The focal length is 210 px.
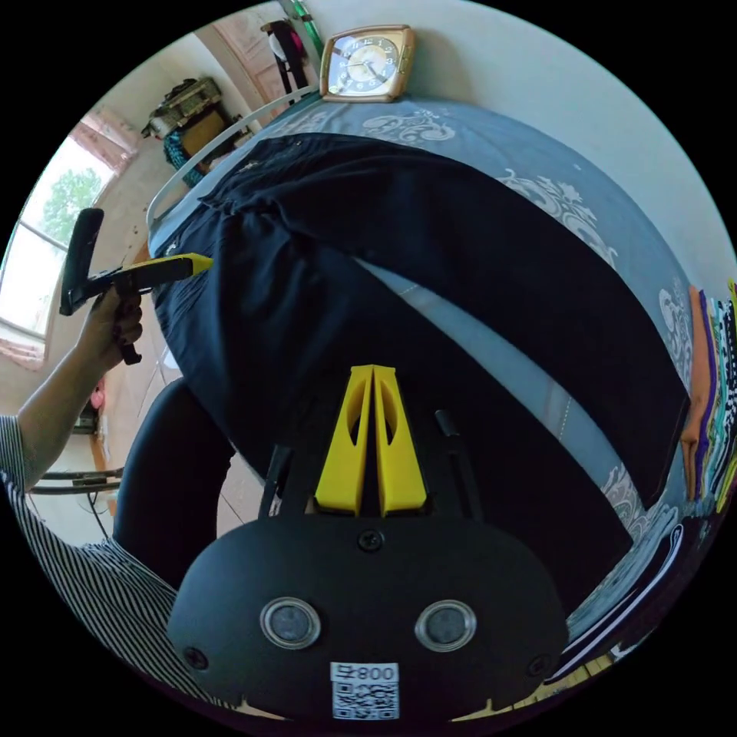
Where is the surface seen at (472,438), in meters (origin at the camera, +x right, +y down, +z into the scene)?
(0.138, 0.088, 0.273)

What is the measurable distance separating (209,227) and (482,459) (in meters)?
0.86

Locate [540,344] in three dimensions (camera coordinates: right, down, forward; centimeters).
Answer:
(26.1, -4.8, 27.4)

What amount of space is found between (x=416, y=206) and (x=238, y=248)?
387mm

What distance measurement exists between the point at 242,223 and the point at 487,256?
21.32 inches

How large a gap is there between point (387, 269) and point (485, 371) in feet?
0.71

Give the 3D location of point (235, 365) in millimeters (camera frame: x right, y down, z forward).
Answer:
(-244, -18, 335)

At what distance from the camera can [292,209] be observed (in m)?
0.34

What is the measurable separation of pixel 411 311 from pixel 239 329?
30.4 centimetres

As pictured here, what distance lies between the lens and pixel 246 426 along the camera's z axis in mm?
318

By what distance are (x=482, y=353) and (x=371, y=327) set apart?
16.5 cm

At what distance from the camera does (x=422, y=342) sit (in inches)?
11.52

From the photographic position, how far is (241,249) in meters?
0.37

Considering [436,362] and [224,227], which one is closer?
[436,362]

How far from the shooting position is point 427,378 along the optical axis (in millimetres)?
287

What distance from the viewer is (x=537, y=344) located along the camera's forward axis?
0.901ft

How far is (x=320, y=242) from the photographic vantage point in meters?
0.34

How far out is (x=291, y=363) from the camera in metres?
0.32

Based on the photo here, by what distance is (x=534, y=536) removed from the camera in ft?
0.77
